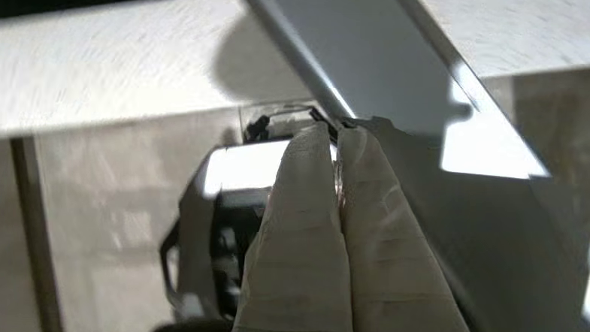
Pixel x=181, y=46 closer than 90 cm to the lens? True or false?
True.
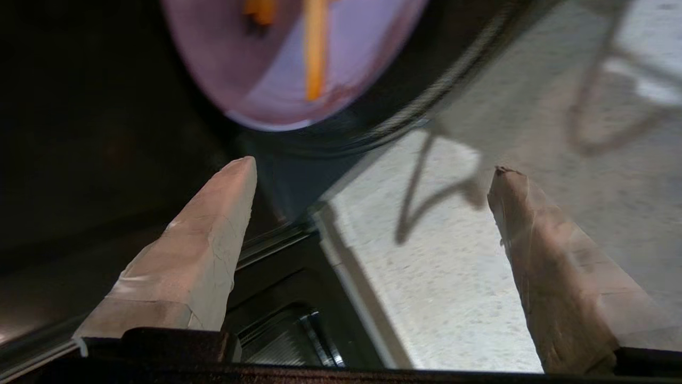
Pixel x=204, y=141 closer than 20 cm to the lens? True or false?
False.
